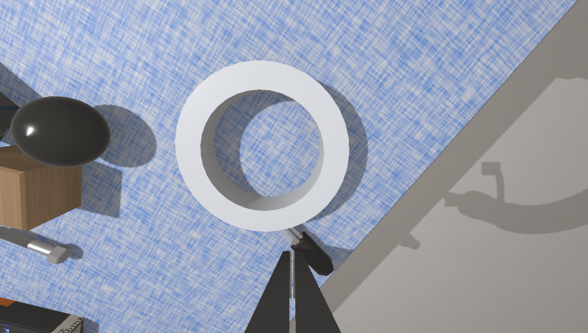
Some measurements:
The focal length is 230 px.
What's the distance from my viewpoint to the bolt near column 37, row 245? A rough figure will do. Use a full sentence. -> The camera is separated from the bolt near column 37, row 245 by 0.18 m.
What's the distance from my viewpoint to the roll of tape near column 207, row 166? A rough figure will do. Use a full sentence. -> The camera is separated from the roll of tape near column 207, row 166 by 0.15 m.
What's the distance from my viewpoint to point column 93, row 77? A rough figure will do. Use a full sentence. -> The camera is separated from point column 93, row 77 by 0.15 m.
